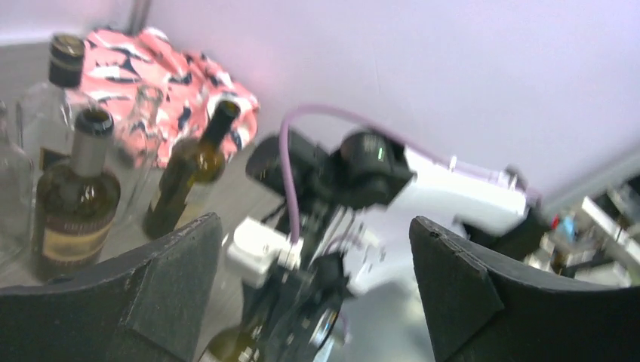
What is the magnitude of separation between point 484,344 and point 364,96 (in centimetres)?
68.9

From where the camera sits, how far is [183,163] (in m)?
0.43

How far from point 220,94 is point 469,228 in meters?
0.53

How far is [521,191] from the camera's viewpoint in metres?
0.42

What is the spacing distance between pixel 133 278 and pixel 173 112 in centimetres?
70.1

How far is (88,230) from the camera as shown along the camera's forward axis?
0.35m

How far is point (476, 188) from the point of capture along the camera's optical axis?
38.2cm

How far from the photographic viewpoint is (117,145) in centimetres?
57.3

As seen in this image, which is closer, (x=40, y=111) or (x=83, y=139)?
(x=83, y=139)

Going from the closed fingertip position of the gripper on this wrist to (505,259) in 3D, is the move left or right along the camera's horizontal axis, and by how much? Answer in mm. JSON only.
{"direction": "right", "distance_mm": 56}

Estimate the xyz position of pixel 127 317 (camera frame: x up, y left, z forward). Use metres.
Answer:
(-0.032, 0.046, 0.077)

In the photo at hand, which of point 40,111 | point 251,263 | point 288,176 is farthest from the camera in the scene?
point 40,111

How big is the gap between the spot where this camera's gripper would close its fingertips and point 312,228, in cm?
21.1

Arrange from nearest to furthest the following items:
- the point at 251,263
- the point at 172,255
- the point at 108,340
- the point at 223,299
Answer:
the point at 108,340
the point at 172,255
the point at 251,263
the point at 223,299

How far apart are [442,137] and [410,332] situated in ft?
1.47

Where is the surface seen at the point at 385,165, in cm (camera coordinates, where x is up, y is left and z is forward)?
(1.8, -6.7, 33.7)

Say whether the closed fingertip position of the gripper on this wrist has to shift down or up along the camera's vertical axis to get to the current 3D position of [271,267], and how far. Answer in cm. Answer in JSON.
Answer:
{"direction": "down", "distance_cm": 5.4}

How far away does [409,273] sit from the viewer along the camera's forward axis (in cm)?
50.1

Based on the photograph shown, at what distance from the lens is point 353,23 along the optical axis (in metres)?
0.67

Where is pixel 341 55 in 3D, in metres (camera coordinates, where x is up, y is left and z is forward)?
(0.277, -0.047, 0.704)

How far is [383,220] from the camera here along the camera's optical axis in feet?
2.84

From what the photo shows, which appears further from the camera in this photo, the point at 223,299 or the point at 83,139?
the point at 223,299

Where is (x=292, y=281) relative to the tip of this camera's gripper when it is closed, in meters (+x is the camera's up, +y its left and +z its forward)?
(-0.081, 0.025, 0.176)

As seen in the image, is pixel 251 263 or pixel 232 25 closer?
pixel 251 263

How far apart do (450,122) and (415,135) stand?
0.251 feet

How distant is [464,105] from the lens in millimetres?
660

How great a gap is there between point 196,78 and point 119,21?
0.838 ft
